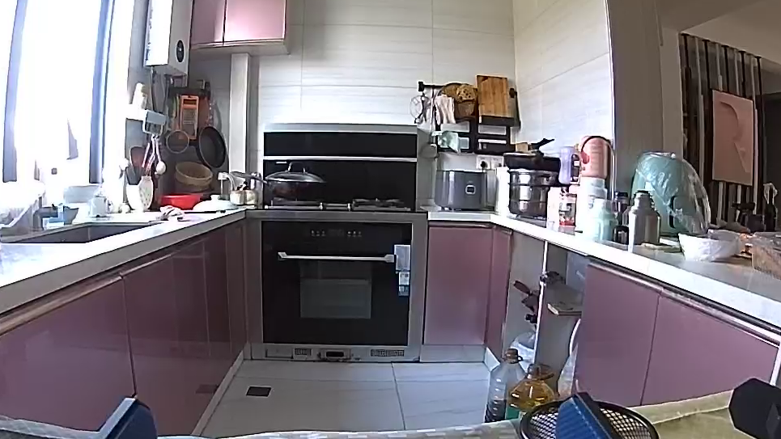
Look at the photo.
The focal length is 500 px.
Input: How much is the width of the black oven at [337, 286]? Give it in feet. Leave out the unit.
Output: 2.7
